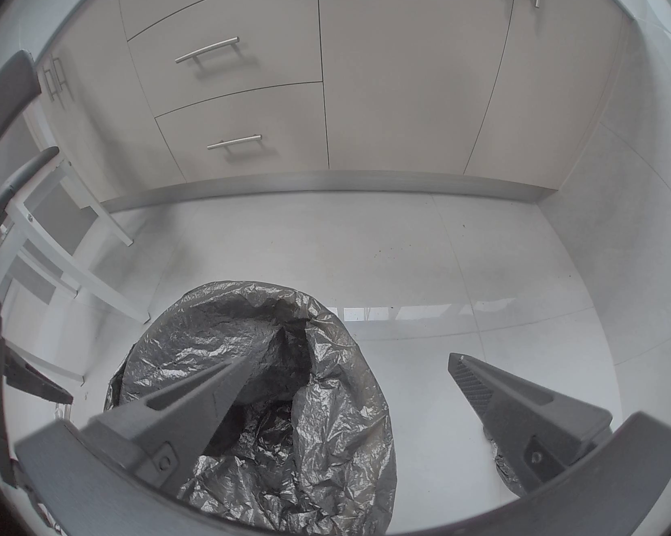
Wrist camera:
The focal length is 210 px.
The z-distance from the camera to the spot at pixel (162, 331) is 16.1 cm.
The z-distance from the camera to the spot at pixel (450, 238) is 52.2 cm.
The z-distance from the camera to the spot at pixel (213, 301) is 17.7 cm.
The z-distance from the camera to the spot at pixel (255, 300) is 17.9 cm.
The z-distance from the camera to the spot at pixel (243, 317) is 18.5 cm.
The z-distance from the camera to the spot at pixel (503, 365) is 34.3 cm.
